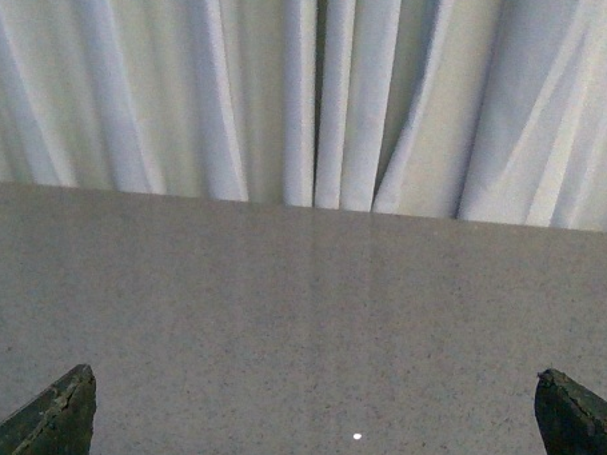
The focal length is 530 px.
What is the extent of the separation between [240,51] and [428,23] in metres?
0.214

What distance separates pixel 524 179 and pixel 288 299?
296 mm

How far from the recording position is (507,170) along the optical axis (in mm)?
595

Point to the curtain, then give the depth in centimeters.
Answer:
(244, 58), 63.4 centimeters

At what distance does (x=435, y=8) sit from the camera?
53.3 centimetres

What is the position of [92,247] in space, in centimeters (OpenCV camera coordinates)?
(-24.2, 2.3, 59.5)

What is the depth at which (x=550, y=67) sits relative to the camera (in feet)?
1.724

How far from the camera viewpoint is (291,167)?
670 millimetres

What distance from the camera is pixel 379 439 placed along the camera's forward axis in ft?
1.211

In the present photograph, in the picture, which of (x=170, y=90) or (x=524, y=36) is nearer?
(x=524, y=36)

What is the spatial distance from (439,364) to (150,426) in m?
0.235

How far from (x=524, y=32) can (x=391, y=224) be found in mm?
241

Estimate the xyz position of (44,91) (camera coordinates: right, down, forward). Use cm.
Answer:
(-34.0, -17.8, 68.8)

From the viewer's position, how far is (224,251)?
59.2 centimetres

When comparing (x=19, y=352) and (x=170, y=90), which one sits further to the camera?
(x=170, y=90)

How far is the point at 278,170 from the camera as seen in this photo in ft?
2.283

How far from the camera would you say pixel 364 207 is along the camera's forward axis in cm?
66.8

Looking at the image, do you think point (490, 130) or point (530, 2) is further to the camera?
point (490, 130)
